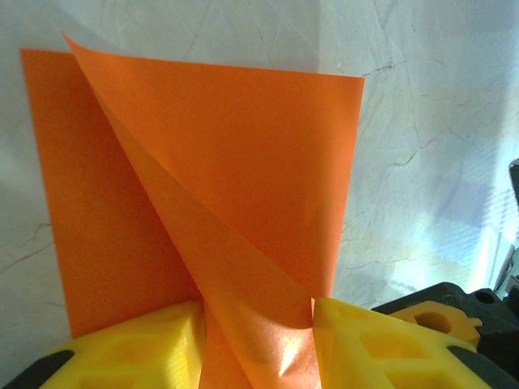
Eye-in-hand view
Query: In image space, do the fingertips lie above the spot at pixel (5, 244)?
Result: no
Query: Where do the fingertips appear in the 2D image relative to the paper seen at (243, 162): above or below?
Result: below
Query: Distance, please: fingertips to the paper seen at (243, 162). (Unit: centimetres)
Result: 4cm
